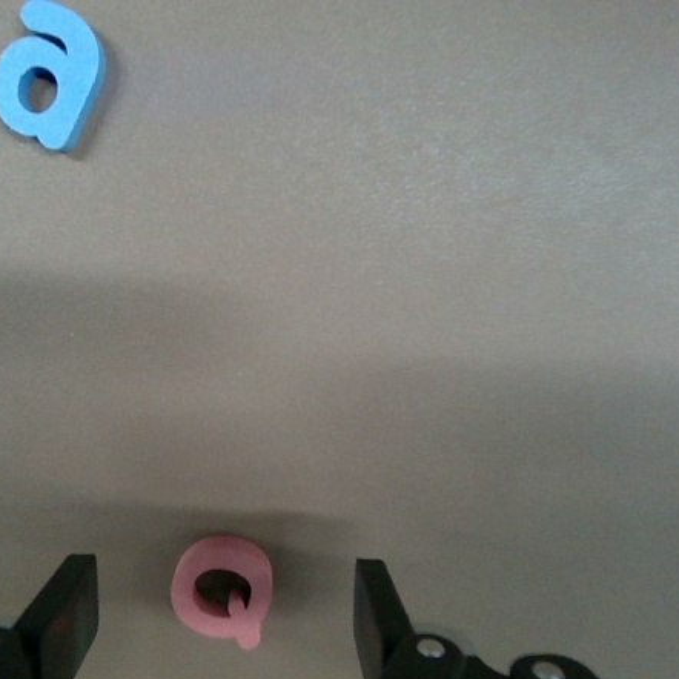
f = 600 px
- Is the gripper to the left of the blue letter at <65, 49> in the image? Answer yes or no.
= no
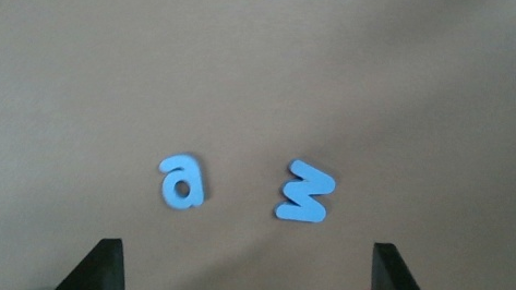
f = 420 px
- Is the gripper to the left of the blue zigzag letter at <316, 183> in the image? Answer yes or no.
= yes
